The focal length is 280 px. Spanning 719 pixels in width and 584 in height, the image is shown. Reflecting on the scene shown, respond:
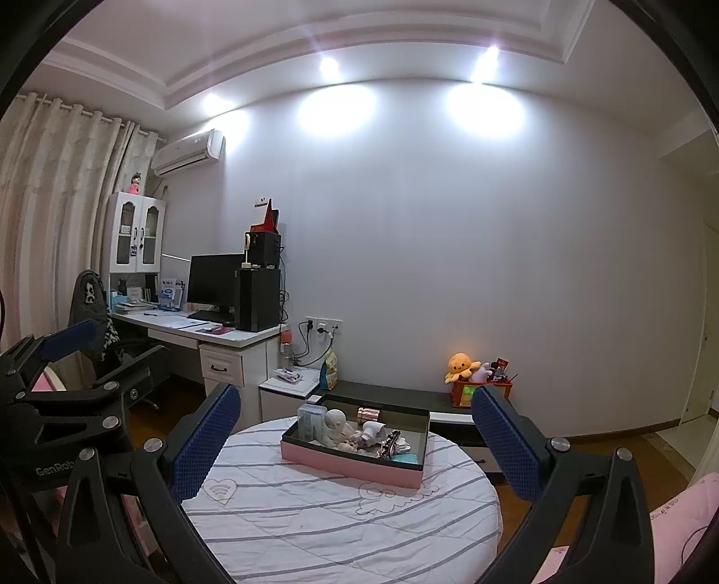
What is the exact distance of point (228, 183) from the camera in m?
1.842

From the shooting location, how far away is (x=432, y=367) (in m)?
1.583

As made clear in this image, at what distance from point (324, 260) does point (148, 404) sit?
175.4 centimetres

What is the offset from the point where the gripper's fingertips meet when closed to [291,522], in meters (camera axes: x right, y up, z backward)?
(-0.094, -0.281, -0.184)

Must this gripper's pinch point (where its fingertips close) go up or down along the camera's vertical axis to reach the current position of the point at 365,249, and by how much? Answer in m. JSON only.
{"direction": "up", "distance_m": 0.388}

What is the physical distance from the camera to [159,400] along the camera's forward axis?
1.739 meters

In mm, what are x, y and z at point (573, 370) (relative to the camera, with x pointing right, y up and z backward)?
(1427, -404, -1351)

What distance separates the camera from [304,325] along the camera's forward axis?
1.741 m

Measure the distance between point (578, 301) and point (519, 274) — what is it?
0.474 m

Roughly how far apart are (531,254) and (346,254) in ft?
3.721

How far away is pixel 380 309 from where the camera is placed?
5.348 feet

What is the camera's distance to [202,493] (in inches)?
12.92

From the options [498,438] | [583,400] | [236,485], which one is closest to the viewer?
[498,438]

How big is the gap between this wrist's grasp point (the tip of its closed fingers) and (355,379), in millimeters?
1626

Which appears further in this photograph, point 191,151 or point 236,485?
point 191,151

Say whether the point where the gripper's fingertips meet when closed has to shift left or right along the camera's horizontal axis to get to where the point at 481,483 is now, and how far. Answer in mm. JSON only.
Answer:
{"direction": "right", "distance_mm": 236}

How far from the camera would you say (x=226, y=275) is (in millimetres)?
1700

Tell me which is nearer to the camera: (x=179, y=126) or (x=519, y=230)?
(x=519, y=230)

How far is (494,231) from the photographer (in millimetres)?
1437

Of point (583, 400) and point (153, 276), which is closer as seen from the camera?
point (583, 400)

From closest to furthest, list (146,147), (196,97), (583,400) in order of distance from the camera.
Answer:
1. (583,400)
2. (196,97)
3. (146,147)

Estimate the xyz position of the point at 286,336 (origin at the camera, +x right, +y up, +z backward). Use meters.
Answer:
(-0.414, -0.171, -1.661)

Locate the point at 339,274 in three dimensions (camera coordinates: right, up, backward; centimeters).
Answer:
(-9.1, 20.3, -167.4)

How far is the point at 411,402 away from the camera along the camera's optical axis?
4.705 feet

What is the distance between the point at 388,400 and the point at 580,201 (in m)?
1.787

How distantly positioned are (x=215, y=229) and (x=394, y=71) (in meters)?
1.778

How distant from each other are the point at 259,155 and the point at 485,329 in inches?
77.31
